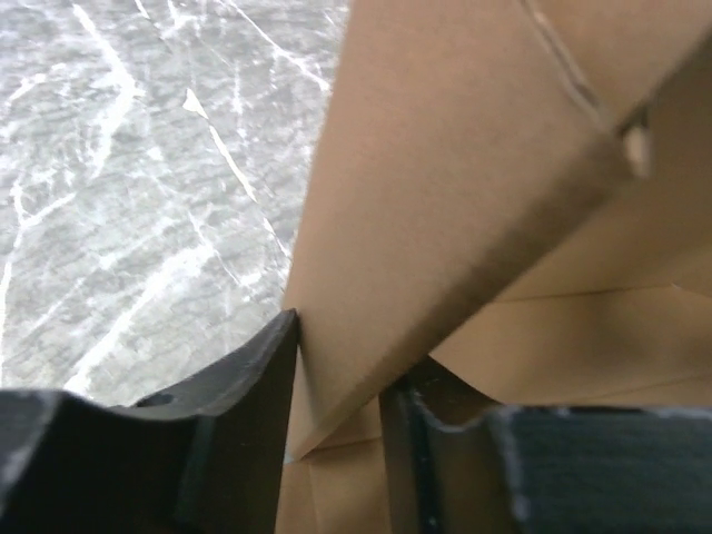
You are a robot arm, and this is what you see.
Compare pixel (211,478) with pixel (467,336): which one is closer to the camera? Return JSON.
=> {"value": "pixel (211,478)"}
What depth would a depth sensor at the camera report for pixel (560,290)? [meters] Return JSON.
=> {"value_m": 0.254}
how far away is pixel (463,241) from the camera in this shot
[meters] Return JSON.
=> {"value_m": 0.062}
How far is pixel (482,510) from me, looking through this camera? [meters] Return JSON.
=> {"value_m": 0.041}
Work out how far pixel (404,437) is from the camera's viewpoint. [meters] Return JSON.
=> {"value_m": 0.071}
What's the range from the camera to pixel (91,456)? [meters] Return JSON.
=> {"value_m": 0.040}
